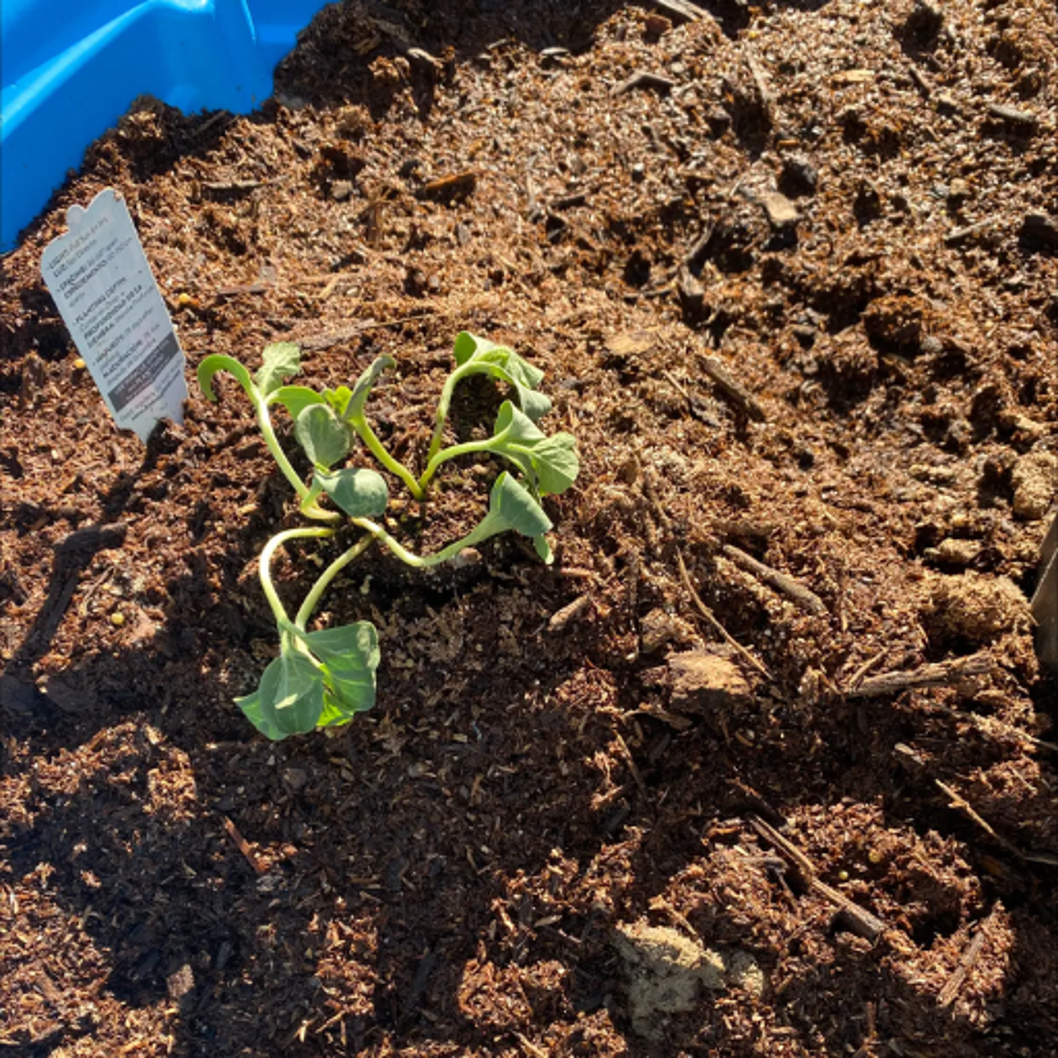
Teleop here, how wide is the white plant tag at 116,315 so I can set the jaws?
Answer: 4.0 cm.
2 cm wide hole, the small rock at 664,974 pass or not
Answer: Nope.
Actual length of the small stick at 691,583, please.
Answer: 9.8 cm.
Tell me how wide the wood chip at 924,676 is.
Answer: 0.7 cm.
